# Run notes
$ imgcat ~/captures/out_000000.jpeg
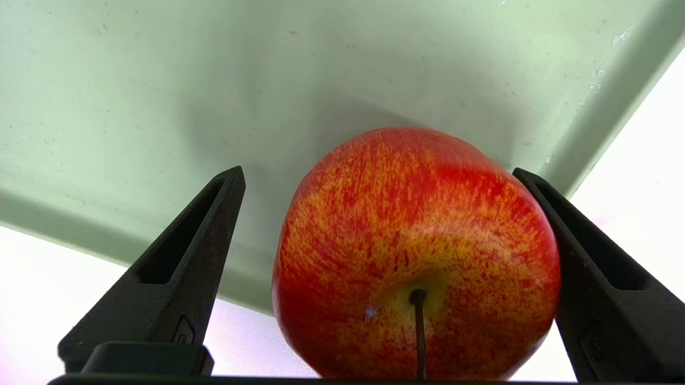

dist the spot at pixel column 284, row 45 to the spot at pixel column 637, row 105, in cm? Around 12.2 centimetres
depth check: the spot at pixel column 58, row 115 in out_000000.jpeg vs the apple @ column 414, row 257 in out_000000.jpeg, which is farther The spot at pixel column 58, row 115 in out_000000.jpeg
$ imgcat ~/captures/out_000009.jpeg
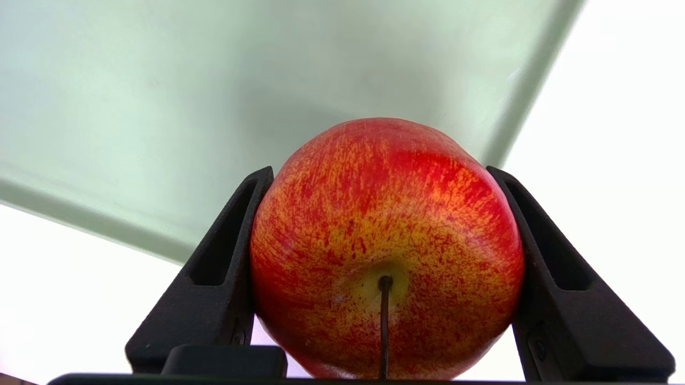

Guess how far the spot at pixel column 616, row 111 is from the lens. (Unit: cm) Around 16.9 centimetres
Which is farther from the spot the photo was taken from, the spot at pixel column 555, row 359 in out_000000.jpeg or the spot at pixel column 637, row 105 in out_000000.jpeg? The spot at pixel column 555, row 359 in out_000000.jpeg
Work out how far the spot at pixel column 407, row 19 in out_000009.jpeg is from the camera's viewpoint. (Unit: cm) Around 16.2 centimetres
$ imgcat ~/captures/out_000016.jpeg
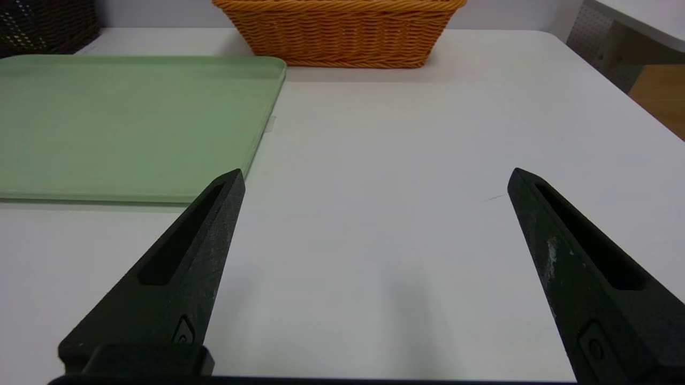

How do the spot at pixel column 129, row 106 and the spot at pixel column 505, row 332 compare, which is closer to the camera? The spot at pixel column 505, row 332
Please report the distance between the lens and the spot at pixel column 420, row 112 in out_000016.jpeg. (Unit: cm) Around 36.9 centimetres
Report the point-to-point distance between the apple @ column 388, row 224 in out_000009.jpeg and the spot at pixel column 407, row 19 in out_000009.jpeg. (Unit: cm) Around 12.7 centimetres
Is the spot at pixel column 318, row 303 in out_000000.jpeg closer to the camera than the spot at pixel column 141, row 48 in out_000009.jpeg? Yes
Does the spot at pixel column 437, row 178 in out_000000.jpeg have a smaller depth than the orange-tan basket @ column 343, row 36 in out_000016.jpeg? Yes
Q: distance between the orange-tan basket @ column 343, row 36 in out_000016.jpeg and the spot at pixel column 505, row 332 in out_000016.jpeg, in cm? Around 35.9 centimetres
